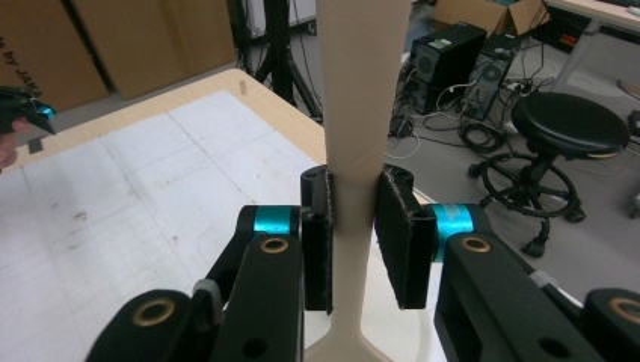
Report the depth value at the surface at (86, 254). (Unit: metres) Answer: 0.438
How much farther from the viewer is the surface at (520, 17) than the surface at (83, 228) (metres)? Answer: 1.703
How much greater is the camera distance to the surface at (438, 62) than to the surface at (82, 288) (metres)? Answer: 1.157
What's the camera's distance to the surface at (301, 228) (metres)? Answer: 0.077
Please report the distance between the lens and the surface at (70, 192). (Unit: metres) Answer: 0.515
how far is the surface at (86, 254) from the surface at (70, 192) in real life
(Unit: metres) Answer: 0.138
Roughly how far is the surface at (301, 228) from the surface at (438, 62) in the actual scene (metres)? Answer: 1.691
